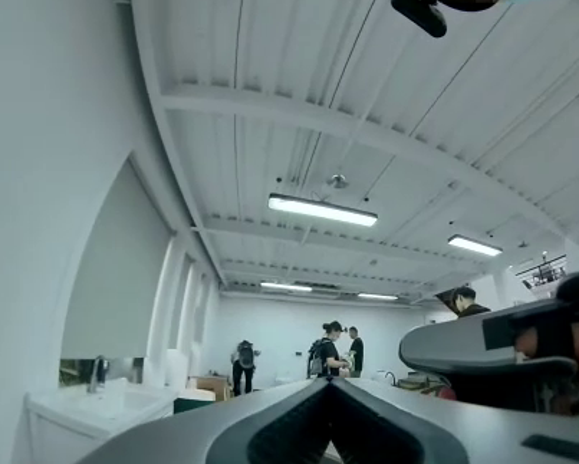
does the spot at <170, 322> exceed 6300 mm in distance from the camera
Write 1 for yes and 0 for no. 0
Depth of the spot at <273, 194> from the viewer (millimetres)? 2219 mm
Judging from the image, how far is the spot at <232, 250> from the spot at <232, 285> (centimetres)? 101.3 cm
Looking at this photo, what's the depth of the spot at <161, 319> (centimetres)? 243.0 cm
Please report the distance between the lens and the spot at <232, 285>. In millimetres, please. 4672 mm
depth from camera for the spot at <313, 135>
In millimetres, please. 1912 mm
